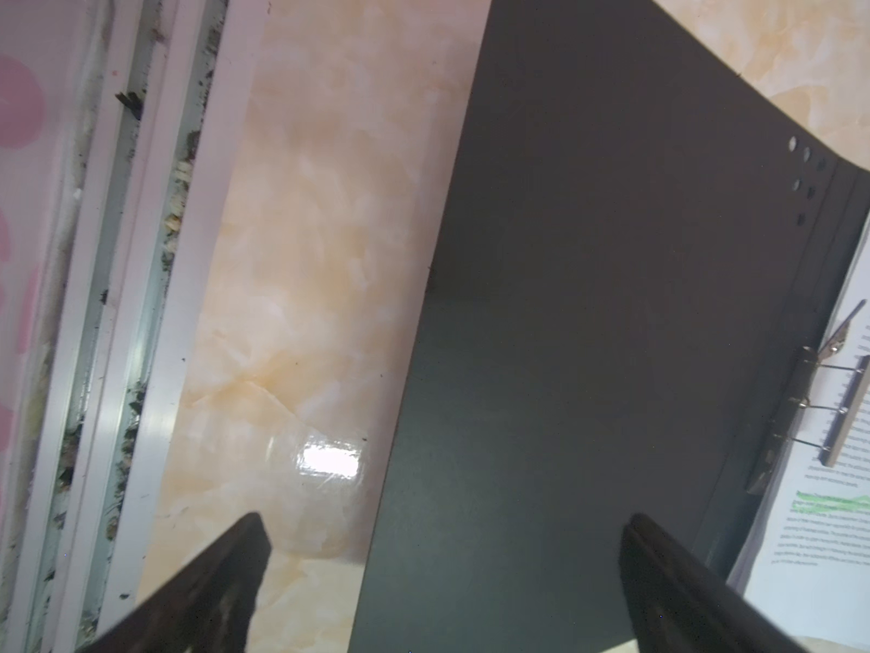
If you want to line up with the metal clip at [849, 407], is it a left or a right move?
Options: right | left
right
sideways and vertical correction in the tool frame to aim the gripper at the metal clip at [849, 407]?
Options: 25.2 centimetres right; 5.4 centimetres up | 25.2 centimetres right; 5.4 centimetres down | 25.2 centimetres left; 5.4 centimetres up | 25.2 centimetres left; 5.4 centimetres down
25.2 centimetres right; 5.4 centimetres down
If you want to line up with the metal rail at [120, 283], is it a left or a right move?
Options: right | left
left
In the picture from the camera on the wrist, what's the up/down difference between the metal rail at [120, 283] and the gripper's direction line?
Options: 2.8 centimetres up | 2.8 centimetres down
2.8 centimetres up
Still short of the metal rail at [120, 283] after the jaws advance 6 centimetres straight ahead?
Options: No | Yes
Yes
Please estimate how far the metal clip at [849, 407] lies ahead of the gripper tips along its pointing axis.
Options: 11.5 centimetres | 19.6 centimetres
11.5 centimetres
